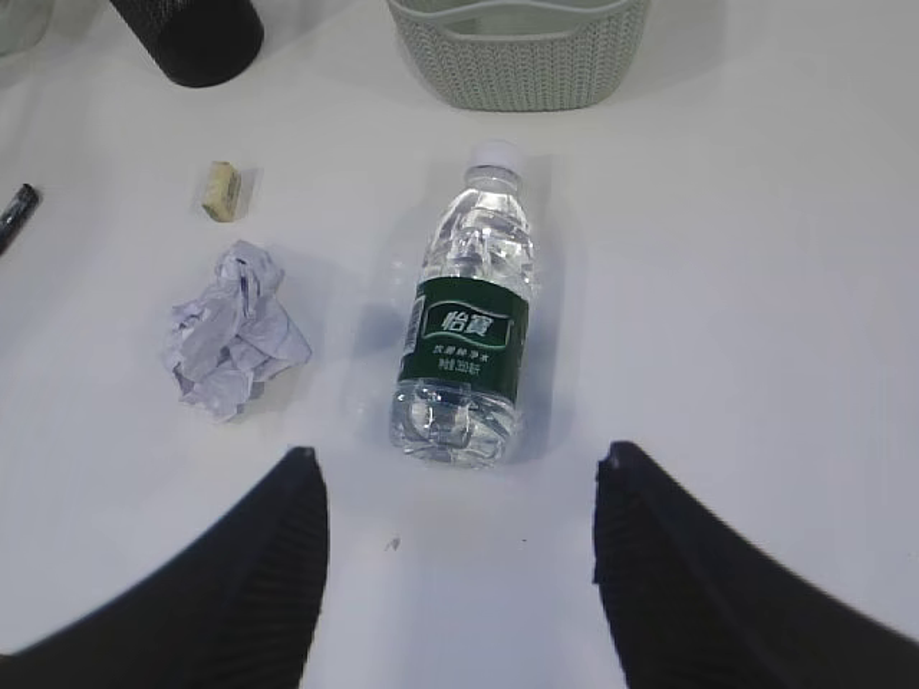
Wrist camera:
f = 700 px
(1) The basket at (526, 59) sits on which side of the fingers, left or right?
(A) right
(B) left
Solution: A
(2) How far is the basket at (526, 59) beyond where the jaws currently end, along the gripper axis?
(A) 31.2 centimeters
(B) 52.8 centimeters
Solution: A
